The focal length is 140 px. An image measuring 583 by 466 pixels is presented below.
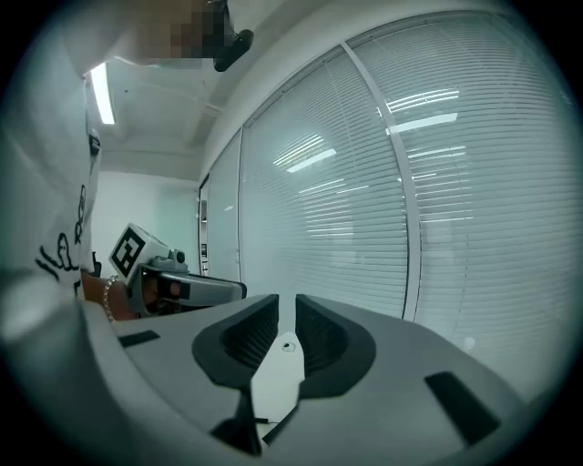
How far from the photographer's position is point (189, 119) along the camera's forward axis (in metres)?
1.717

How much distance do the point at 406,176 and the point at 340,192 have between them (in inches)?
9.82

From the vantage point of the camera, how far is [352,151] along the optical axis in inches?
18.92

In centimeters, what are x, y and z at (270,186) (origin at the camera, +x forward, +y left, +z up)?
(82.3, 13.5, 27.4)

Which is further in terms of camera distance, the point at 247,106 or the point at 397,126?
the point at 247,106

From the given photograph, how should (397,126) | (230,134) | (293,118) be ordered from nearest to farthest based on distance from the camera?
(397,126)
(293,118)
(230,134)

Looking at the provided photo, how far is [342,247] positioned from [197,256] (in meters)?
2.784

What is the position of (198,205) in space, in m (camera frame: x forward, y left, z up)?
(2.447, 1.893, 0.509)

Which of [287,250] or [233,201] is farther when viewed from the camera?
[233,201]

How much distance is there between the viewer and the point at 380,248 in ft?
1.395

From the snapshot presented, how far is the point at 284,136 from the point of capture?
0.748m

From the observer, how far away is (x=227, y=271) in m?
1.224

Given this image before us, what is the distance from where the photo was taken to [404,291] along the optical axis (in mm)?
358

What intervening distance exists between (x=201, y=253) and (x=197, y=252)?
13.1cm

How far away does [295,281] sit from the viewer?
673mm

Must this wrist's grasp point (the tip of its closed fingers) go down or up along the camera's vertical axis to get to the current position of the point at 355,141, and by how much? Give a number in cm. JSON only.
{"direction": "up", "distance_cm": 41.1}

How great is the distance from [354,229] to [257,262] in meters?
0.657

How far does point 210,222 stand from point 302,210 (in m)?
1.430

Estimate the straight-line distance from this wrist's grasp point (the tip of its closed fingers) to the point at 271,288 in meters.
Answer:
0.757

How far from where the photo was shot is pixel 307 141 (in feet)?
2.075

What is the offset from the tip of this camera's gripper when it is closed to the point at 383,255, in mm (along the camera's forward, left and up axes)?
(310, -321, -32)

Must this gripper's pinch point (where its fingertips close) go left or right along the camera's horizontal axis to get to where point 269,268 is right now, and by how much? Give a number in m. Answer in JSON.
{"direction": "left", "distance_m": 0.131}

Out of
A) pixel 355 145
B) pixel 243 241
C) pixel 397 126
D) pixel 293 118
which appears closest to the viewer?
pixel 397 126

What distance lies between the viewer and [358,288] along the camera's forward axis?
47.0 cm

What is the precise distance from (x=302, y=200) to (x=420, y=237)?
49.3 cm

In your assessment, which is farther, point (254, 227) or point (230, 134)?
point (230, 134)

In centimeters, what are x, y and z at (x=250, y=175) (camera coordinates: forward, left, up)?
(98.7, 31.2, 42.2)
